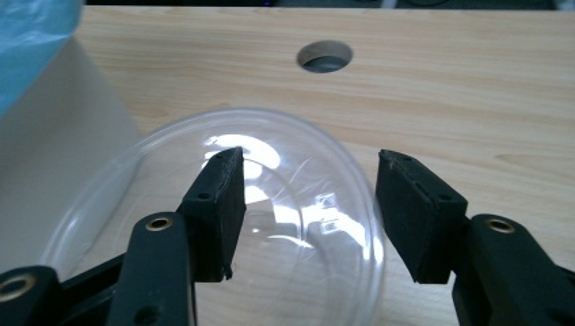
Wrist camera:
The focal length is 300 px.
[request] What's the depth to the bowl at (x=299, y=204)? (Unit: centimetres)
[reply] It's 17.2 centimetres away.
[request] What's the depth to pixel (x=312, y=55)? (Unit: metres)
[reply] About 0.277 metres from the camera.
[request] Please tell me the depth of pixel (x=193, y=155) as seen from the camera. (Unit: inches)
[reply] Estimated at 7.7 inches.
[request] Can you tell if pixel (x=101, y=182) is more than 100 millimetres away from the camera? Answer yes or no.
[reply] Yes.
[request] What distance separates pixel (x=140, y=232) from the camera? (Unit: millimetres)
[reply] The depth is 67 millimetres.
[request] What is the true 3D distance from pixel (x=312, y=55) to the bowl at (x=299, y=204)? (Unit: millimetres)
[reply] They're about 165 millimetres apart.
